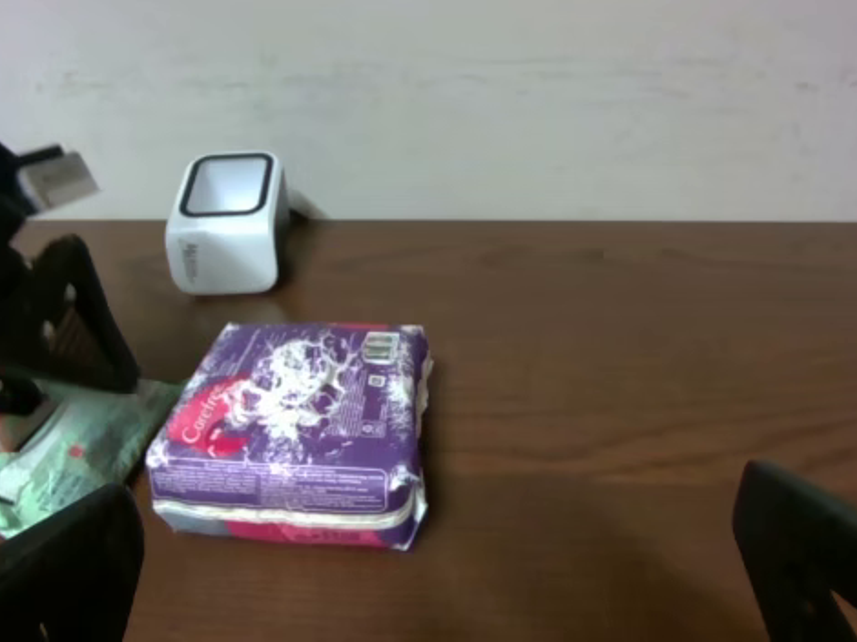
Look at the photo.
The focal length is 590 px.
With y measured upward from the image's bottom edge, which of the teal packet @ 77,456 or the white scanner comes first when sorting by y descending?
the white scanner
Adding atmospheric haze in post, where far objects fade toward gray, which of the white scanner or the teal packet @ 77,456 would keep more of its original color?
the teal packet
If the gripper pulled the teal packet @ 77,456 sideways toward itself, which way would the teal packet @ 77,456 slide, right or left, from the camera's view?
right
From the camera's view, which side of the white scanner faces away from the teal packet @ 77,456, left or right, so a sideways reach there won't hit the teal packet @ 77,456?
right
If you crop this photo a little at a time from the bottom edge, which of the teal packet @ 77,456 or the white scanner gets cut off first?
the teal packet
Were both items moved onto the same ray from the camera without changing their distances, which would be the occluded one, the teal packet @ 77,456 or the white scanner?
the white scanner
